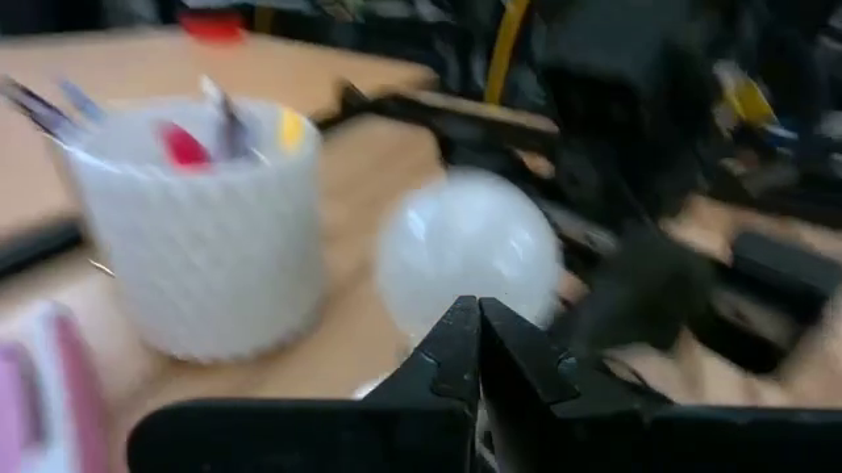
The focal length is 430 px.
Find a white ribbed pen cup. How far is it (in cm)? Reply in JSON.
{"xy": [208, 238], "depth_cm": 20.0}
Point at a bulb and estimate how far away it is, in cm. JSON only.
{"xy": [469, 243], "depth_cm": 13.5}
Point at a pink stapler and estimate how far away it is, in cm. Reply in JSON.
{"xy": [54, 439], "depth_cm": 17.0}
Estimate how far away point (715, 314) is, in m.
0.164
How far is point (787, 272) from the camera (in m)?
0.131
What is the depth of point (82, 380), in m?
0.203
